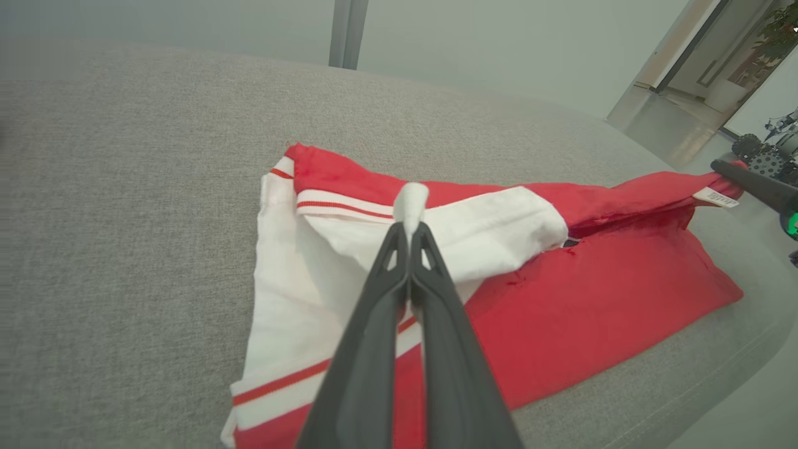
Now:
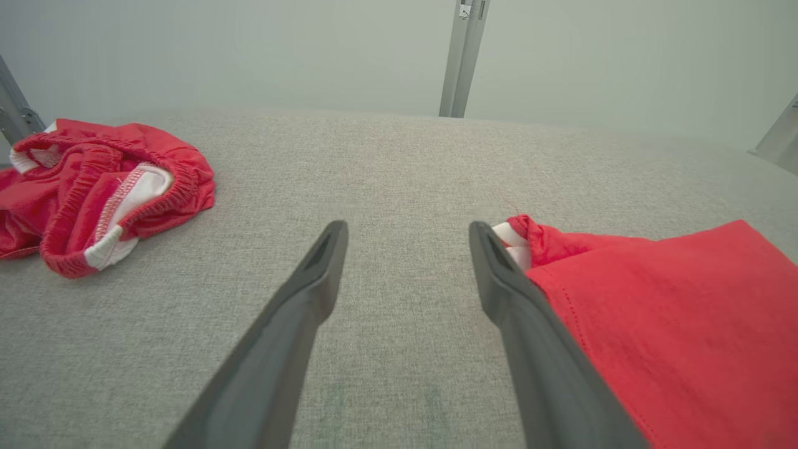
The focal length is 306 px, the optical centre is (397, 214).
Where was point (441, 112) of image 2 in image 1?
[331, 62]
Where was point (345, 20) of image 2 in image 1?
out of view
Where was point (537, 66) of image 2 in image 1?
[427, 24]
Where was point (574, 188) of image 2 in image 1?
[446, 142]
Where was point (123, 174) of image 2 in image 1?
out of view
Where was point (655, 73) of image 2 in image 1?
[530, 44]
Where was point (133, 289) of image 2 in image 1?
out of view
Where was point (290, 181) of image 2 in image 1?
[110, 126]
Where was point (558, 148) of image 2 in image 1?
[436, 103]
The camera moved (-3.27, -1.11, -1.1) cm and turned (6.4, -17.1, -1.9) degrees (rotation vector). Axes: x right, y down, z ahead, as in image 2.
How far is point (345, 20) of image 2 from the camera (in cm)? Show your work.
In image 1: out of view, so can't triangulate
Depth by eye ≈ 61.3 cm
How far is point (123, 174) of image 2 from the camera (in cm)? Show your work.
In image 1: out of view, so can't triangulate
Depth by eye ≈ 19.0 cm
